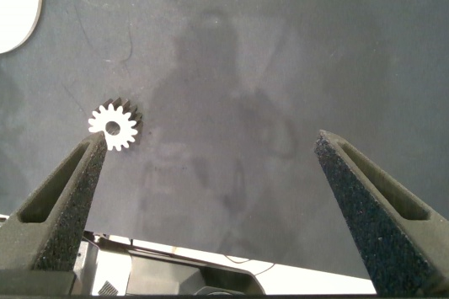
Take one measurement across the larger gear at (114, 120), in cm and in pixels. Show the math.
Physical size ≈ 4.9 cm
Opposite edges: (99, 106), (135, 140)
Size in pixels = √((135 − 99)² + (140 − 106)²) = 50 px
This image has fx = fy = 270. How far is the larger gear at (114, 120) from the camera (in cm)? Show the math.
Depth = focal length × physical size ÷ size in pixels = 270 × 4.9 ÷ 50 = 26.5 cm
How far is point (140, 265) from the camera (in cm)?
44.7
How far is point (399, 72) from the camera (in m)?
0.27
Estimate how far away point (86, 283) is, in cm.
45.3
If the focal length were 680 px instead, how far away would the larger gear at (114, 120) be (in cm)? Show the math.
Depth = focal length × physical size ÷ size in pixels = 680 × 4.9 ÷ 50 = 66.6 cm
